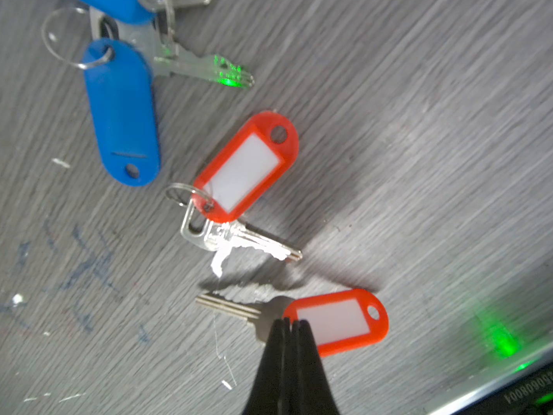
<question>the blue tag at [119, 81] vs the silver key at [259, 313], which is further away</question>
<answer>The silver key is the more distant one.</answer>
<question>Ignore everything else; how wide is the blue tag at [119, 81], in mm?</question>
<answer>Best guess: 22 millimetres.</answer>
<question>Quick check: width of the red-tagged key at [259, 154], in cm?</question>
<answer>Looks like 2.1 centimetres.</answer>
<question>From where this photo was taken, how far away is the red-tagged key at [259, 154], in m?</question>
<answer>Depth: 0.097 metres.</answer>
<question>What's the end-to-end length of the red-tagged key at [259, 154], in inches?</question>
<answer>Roughly 1.9 inches at its longest.</answer>
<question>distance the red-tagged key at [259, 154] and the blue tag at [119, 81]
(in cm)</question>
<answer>approx 5.2 centimetres</answer>
